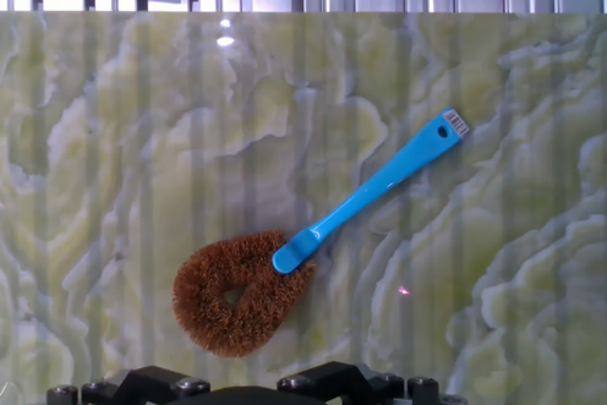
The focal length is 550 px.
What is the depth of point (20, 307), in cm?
42.2
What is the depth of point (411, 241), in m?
0.429
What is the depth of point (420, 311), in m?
0.429
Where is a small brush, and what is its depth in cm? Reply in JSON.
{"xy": [444, 130], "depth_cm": 41.8}
